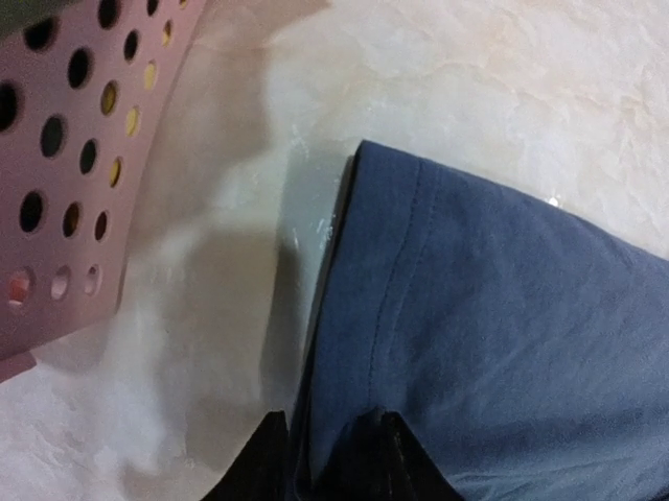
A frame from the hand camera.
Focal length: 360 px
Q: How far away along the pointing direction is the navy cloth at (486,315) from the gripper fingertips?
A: ~2.4 centimeters
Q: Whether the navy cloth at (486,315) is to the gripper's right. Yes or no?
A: yes
